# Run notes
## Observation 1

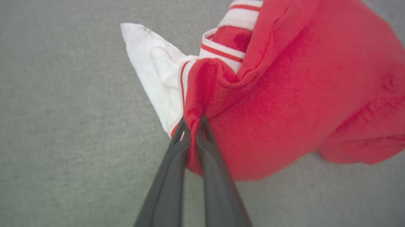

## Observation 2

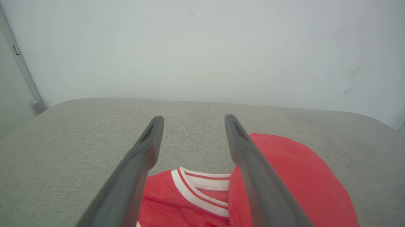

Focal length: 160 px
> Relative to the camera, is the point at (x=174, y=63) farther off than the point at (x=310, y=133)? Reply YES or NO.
YES.
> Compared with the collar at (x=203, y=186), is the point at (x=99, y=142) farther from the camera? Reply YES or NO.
YES.
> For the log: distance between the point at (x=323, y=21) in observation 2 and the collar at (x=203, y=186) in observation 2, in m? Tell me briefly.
roughly 0.718 m
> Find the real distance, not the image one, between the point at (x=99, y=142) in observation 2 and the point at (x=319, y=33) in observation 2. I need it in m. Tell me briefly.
About 0.796 m apart.
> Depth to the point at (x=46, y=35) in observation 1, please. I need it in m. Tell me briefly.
Looks like 0.171 m.
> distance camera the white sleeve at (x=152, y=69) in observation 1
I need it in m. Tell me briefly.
About 0.145 m from the camera.
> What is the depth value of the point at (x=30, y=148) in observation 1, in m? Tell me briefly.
0.125 m from the camera.
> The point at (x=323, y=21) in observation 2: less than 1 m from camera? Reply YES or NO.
YES.
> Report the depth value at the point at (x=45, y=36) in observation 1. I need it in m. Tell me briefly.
Roughly 0.170 m.
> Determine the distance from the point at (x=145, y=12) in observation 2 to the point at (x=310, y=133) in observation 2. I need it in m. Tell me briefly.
The distance is about 0.631 m.
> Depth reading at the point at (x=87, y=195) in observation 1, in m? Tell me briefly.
Estimated at 0.119 m.
